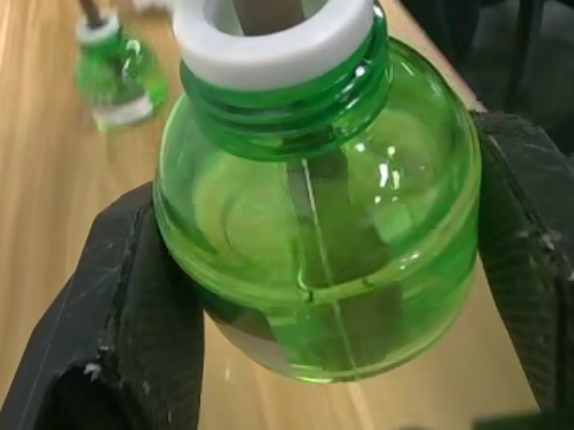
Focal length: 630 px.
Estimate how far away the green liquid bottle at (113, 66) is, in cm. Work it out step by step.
Physical span ≈ 5.2 cm
Opposite edges: (93, 26), (140, 121)
Span in pixels = √((140 - 93)² + (121 - 26)²) = 106 px
Distance = focal length · physical span / span in pixels = 630 · 5.2 / 106 = 30.9 cm
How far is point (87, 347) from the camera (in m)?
0.06
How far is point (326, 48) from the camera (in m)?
0.07
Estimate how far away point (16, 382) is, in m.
0.06
